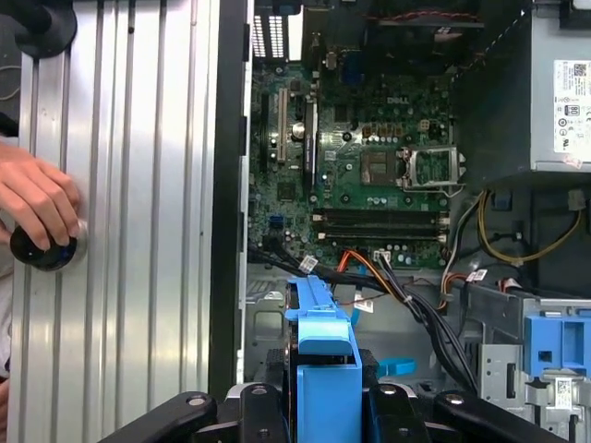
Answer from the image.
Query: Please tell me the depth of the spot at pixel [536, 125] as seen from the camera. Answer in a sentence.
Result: That's 11.8in.
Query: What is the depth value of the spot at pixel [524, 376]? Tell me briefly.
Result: Close to 11.4in.
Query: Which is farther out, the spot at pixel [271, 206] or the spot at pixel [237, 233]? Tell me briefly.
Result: Farther: the spot at pixel [271, 206]
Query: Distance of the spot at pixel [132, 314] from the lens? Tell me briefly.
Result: 17.9in, roughly.
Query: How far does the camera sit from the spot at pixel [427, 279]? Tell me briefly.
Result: About 17.4in from the camera.
